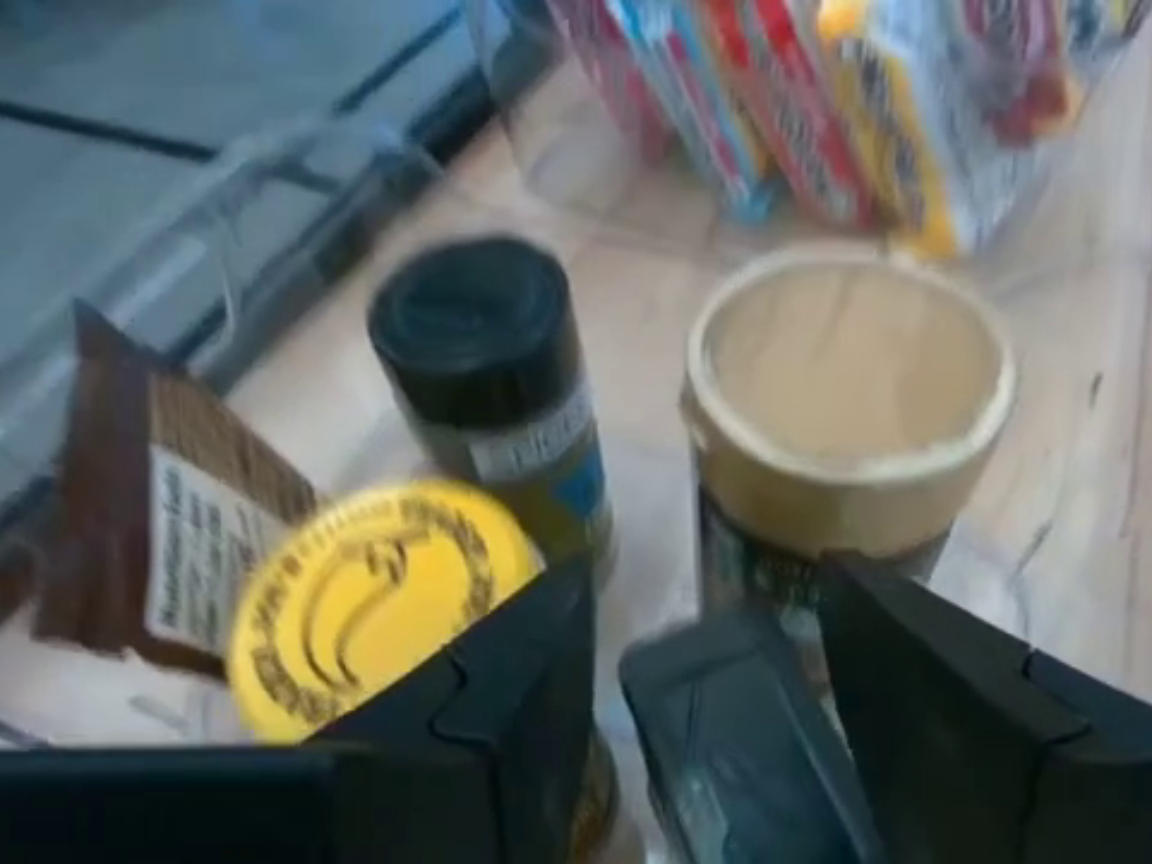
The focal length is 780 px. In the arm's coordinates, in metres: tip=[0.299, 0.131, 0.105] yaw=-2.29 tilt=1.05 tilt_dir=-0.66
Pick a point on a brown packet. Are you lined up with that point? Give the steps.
Brown packet: at (140, 519)
Where the gripper would land if lowered vertically: (727, 673)
Offset right in the picture ≈ -0.100 m
Offset up in the picture ≈ 0.020 m
Picture right, in the arm's axes = (cos(yaw), sin(yaw)) = (cos(-2.29), sin(-2.29)) = (-0.659, -0.752)
Picture up, in the arm's axes = (-sin(yaw), cos(yaw)) = (0.752, -0.659)
Move = offset right * picture right + offset up * picture up = -0.100 * (-0.659, -0.752) + 0.020 * (0.752, -0.659) = (0.081, 0.062) m
Target = tip + move = (0.299, 0.131) + (0.081, 0.062) = (0.380, 0.193) m
Distance to move = sqrt(0.081^2 + 0.062^2) = 0.102 m
Lined up (within 0.02 m)? 0.102 >= 0.02, so no
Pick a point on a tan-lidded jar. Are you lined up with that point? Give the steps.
Tan-lidded jar: at (850, 394)
Where the gripper would land if lowered vertically: (727, 673)
Offset right in the picture ≈ 0.025 m
Offset up in the picture ≈ 0.041 m
Picture right, in the arm's axes = (cos(yaw), sin(yaw)) = (cos(-2.29), sin(-2.29)) = (-0.659, -0.752)
Picture up, in the arm's axes = (-sin(yaw), cos(yaw)) = (0.752, -0.659)
Move = offset right * picture right + offset up * picture up = 0.025 * (-0.659, -0.752) + 0.041 * (0.752, -0.659) = (0.014, -0.046) m
Target = tip + move = (0.299, 0.131) + (0.014, -0.046) = (0.313, 0.085) m
Distance to move = sqrt(0.014^2 + (-0.046)^2) = 0.048 m
Lined up (within 0.02 m)? 0.048 >= 0.02, so no
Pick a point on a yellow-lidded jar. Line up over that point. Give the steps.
Yellow-lidded jar: at (378, 598)
Where the gripper would land if lowered vertically: (727, 673)
Offset right in the picture ≈ -0.053 m
Offset up in the picture ≈ 0.003 m
Picture right, in the arm's axes = (cos(yaw), sin(yaw)) = (cos(-2.29), sin(-2.29)) = (-0.659, -0.752)
Picture up, in the arm's axes = (-sin(yaw), cos(yaw)) = (0.752, -0.659)
Move = offset right * picture right + offset up * picture up = -0.053 * (-0.659, -0.752) + 0.003 * (0.752, -0.659) = (0.037, 0.038) m
Target = tip + move = (0.299, 0.131) + (0.037, 0.038) = (0.336, 0.169) m
Distance to move = sqrt(0.037^2 + 0.038^2) = 0.053 m
Lined up to begin with (within 0.02 m)? 0.053 >= 0.02, so no
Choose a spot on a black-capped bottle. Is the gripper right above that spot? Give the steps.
Black-capped bottle: at (495, 361)
Where the gripper would land if lowered vertically: (727, 673)
Offset right in the picture ≈ -0.043 m
Offset up in the picture ≈ 0.060 m
Picture right, in the arm's axes = (cos(yaw), sin(yaw)) = (cos(-2.29), sin(-2.29)) = (-0.659, -0.752)
Picture up, in the arm's axes = (-sin(yaw), cos(yaw)) = (0.752, -0.659)
Move = offset right * picture right + offset up * picture up = -0.043 * (-0.659, -0.752) + 0.060 * (0.752, -0.659) = (0.073, -0.007) m
Target = tip + move = (0.299, 0.131) + (0.073, -0.007) = (0.372, 0.124) m
Distance to move = sqrt(0.073^2 + (-0.007)^2) = 0.073 m
Lined up (within 0.02 m)? 0.073 >= 0.02, so no
